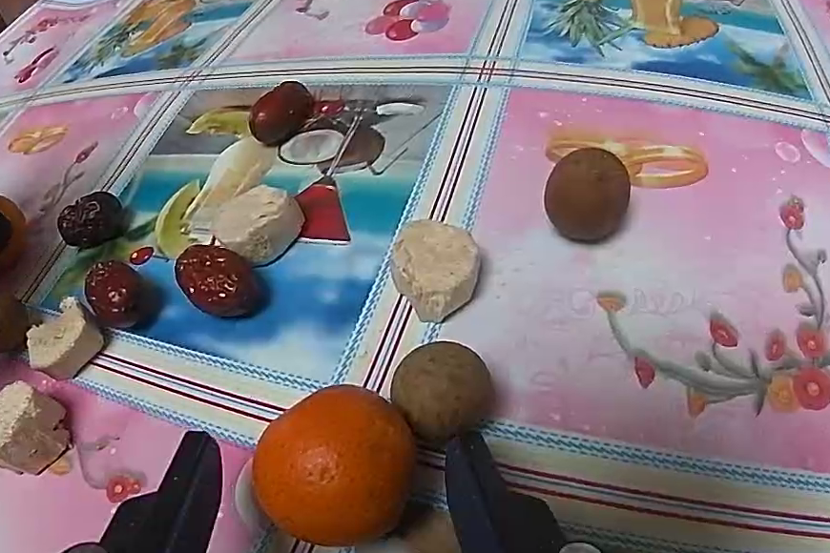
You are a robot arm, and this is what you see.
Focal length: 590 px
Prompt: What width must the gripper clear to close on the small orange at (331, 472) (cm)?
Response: 3.0 cm

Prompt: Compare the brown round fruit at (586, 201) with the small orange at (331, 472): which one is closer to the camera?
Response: the small orange

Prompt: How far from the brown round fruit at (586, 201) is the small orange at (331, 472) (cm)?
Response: 9.5 cm

